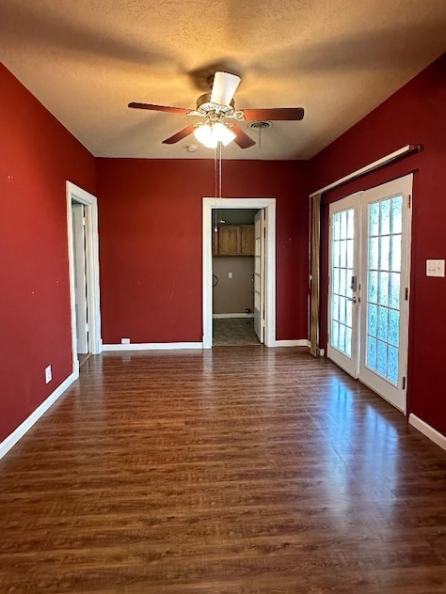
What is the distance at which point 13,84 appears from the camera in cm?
231

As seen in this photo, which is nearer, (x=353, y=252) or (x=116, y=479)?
(x=116, y=479)

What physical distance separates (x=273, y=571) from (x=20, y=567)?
1.11m

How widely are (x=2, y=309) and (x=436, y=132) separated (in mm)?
3321

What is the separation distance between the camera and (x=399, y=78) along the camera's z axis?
2.51m

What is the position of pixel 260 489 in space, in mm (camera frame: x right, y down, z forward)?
(212, 1117, 2041)

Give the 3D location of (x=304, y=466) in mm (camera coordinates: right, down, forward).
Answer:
(520, 1087, 2252)

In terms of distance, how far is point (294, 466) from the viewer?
225 cm

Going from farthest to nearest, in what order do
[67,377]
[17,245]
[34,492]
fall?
[67,377] → [17,245] → [34,492]

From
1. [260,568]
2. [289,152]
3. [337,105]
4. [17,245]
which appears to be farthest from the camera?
[289,152]

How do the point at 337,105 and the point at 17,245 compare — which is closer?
the point at 17,245

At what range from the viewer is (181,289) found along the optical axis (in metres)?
4.81

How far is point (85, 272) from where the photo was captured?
4438 millimetres

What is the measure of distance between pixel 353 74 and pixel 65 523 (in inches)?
136

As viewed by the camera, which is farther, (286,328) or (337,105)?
(286,328)

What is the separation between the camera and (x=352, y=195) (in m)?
3.60

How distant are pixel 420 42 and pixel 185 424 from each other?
3.18m

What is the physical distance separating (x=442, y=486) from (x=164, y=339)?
3.56 metres

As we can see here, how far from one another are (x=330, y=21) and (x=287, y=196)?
9.72 feet

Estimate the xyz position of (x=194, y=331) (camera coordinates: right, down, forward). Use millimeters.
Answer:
(-432, 486, 4917)

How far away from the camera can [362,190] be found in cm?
340

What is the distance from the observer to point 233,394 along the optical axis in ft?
11.1

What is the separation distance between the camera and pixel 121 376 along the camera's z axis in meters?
3.85
